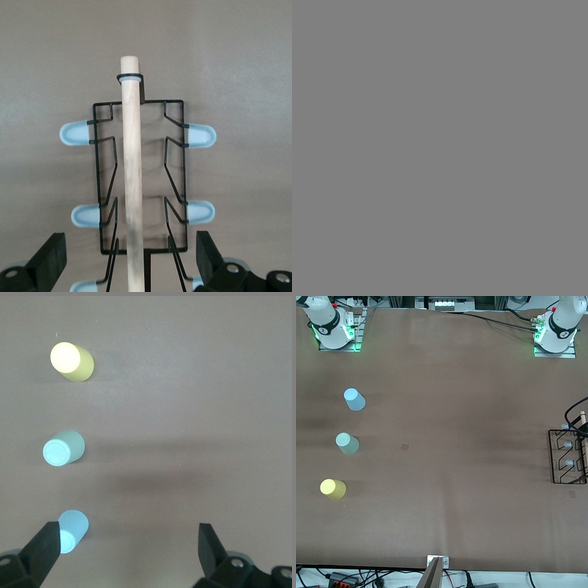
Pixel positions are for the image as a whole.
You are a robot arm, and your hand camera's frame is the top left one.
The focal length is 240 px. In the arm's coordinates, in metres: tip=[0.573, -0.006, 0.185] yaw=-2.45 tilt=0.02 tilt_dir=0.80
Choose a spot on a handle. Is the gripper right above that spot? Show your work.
Handle: pixel (131, 176)
Spot straight below the gripper: (133, 230)
Offset right in the image ≈ 0.000 m
Offset up in the image ≈ 0.041 m
Image right, in the arm's axes = (cos(yaw), sin(yaw)) = (cos(-2.45), sin(-2.45)) = (-0.770, -0.638)
Image up, in the arm's axes = (-sin(yaw), cos(yaw)) = (0.638, -0.770)
Move = offset right × image right + offset up × image up = 0.000 × (-0.770, -0.638) + 0.041 × (0.638, -0.770) = (0.026, -0.032) m
Goal = tip + move = (0.573, -0.006) + (0.026, -0.032) = (0.599, -0.038) m
Distance to move = √(0.026² + (-0.032)²) = 0.041 m
Lined up (within 0.02 m)? 0.041 ≥ 0.02, so no
